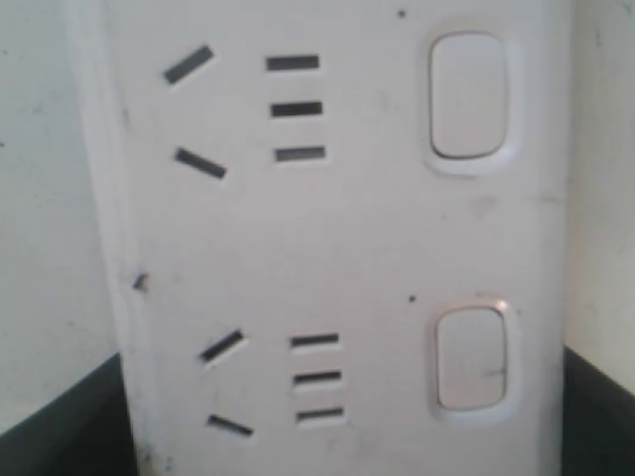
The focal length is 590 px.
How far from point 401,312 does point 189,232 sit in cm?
2.9

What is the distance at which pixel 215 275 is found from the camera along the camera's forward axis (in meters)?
0.08

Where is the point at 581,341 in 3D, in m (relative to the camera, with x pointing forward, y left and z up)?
(0.124, -0.056, -0.022)

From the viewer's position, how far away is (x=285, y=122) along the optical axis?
7.1 cm

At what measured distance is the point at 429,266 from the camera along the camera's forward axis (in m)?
0.08

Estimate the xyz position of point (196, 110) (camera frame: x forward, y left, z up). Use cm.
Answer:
(7.1, 1.4, 1.5)

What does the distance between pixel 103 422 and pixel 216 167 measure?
0.129 feet

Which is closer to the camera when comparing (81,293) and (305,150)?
(305,150)

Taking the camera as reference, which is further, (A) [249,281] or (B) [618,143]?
(B) [618,143]

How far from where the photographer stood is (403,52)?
7.0cm

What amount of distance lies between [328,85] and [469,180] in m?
0.02

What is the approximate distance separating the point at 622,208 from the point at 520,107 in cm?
5.6

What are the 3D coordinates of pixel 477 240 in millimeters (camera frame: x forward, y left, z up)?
(78, -21, 0)

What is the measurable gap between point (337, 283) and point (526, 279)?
2.7 centimetres

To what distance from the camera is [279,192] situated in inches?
2.89

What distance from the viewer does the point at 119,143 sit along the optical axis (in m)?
0.07

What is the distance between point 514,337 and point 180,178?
50 mm

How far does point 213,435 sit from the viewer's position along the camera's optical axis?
8.3 centimetres

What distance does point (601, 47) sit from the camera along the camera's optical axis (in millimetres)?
109

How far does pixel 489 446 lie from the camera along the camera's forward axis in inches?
3.41

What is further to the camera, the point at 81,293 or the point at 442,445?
the point at 81,293
